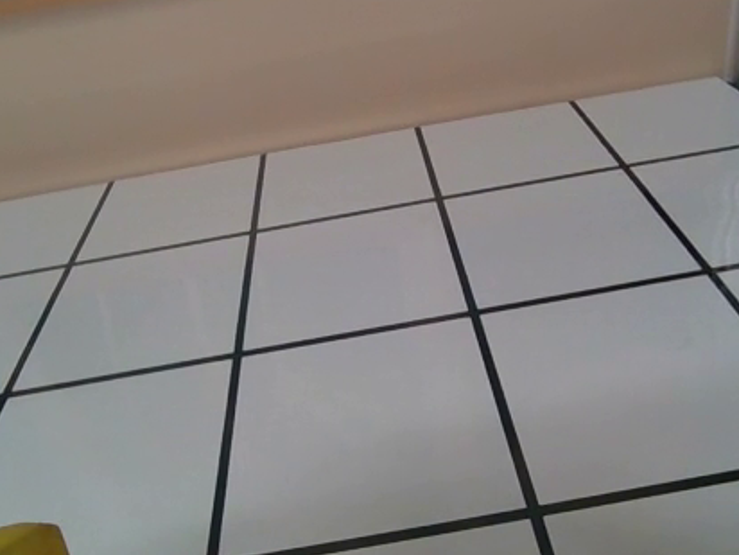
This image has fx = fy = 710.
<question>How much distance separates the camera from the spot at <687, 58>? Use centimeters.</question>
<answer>48.7</answer>
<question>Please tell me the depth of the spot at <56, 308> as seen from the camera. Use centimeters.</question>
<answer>35.0</answer>
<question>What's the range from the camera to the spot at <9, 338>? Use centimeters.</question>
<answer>33.5</answer>
